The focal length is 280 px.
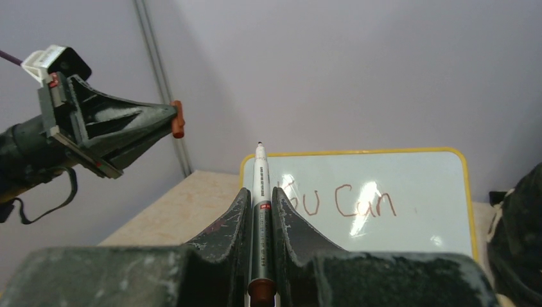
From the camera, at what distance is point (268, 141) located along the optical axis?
0.868 m

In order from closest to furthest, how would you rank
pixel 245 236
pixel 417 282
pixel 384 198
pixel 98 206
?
pixel 417 282 → pixel 245 236 → pixel 384 198 → pixel 98 206

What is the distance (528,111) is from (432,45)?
0.789ft

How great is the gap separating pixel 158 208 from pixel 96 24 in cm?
52.9

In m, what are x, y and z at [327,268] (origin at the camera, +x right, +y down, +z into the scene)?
(0.007, 0.014, 0.035)

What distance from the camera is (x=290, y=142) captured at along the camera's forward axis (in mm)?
838

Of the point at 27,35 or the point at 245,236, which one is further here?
the point at 27,35

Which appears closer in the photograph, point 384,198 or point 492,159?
point 384,198

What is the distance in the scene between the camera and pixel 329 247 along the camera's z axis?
77mm

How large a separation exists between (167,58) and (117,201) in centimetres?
46.9

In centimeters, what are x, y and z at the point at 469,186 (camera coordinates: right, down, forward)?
(28.4, 4.7, 39.4)

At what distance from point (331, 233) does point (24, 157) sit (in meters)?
0.384

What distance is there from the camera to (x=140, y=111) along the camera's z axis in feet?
0.883

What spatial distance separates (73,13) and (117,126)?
61.6cm

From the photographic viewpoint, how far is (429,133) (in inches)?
26.36

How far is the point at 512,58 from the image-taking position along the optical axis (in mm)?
548

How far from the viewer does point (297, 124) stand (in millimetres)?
803

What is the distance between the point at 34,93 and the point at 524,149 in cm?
109.1

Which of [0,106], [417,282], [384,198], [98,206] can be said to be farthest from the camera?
[98,206]

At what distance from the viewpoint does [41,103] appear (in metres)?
0.251

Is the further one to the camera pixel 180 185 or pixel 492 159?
pixel 180 185

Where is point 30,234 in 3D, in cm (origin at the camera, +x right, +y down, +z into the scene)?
(-54.4, 18.2, 62.0)

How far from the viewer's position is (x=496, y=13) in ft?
1.737
